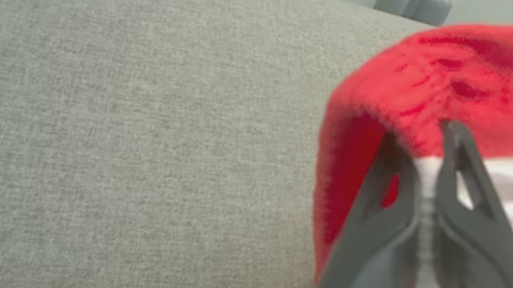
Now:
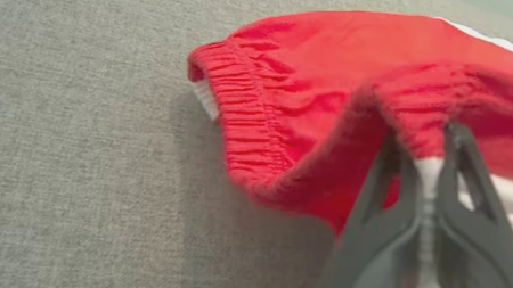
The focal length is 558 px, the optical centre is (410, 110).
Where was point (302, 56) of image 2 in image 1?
out of view
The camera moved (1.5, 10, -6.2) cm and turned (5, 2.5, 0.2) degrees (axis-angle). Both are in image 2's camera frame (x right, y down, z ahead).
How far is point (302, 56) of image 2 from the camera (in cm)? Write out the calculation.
Same point in image 1: out of view, so can't triangulate
Depth by eye ~ 22.7 cm
